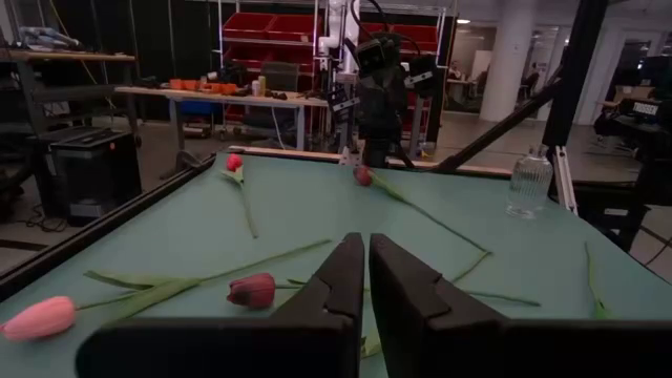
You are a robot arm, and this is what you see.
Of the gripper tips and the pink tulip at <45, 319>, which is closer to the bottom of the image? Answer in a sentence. The pink tulip at <45, 319> is closer to the bottom edge than the gripper tips.
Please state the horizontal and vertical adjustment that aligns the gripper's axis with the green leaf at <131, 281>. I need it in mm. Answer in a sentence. The sideways and vertical offset from the gripper's axis to the green leaf at <131, 281> is 223 millimetres to the left and 150 millimetres down.
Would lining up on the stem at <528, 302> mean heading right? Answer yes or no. yes
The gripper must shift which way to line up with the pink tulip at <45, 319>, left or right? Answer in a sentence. The pink tulip at <45, 319> lies to the gripper's left.
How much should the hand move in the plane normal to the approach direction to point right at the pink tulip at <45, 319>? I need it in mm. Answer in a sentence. The sideways and vertical offset from the gripper's axis to the pink tulip at <45, 319> is 259 millimetres to the left and 144 millimetres down.
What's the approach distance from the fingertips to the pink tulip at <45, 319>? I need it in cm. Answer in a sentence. The fingertips would draw even with the pink tulip at <45, 319> after a forward move of 13.4 centimetres.
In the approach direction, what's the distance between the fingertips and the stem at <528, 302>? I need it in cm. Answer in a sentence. The axial distance from the jaws to the stem at <528, 302> is 21.7 centimetres.
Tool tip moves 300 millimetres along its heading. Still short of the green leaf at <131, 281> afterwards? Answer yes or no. no
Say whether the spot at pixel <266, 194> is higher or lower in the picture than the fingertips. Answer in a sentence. In the picture, the spot at pixel <266, 194> appears higher than the fingertips.
